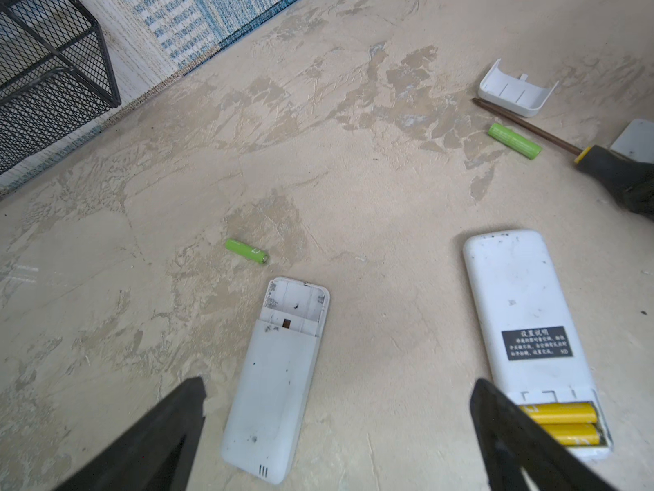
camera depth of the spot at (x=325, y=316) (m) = 0.225
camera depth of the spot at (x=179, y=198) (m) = 0.308
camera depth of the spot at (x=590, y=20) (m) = 0.249
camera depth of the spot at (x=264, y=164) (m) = 0.293
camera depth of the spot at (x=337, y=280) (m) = 0.237
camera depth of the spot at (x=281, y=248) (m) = 0.259
